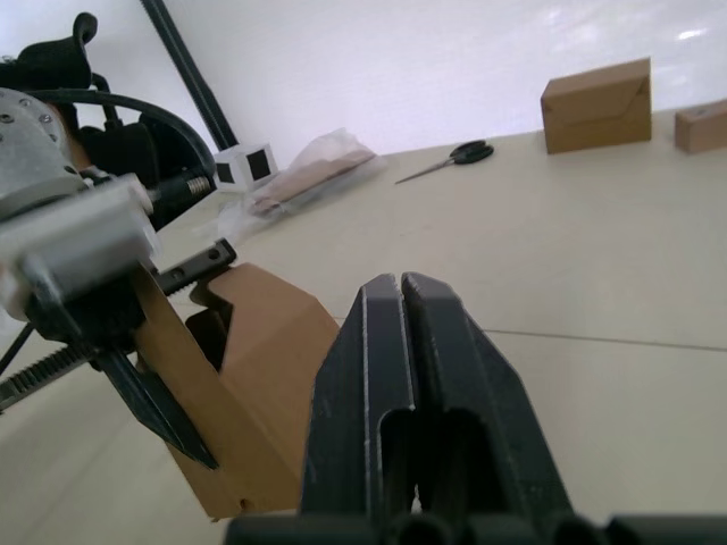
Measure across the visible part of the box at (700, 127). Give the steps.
Real size: about 4.0 cm
Edge pixels: (700, 106), (700, 151)
Size in the image = 151 - 106 = 45 px
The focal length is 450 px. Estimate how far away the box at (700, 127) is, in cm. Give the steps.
Depth = focal length * real size / size in the image = 450 * 4.0 / 45 = 40.0 cm
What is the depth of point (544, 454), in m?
0.06
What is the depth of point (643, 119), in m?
0.45
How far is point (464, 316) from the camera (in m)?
0.07
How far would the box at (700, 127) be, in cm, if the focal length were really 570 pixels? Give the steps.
Depth = focal length * real size / size in the image = 570 * 4.0 / 45 = 50.7 cm
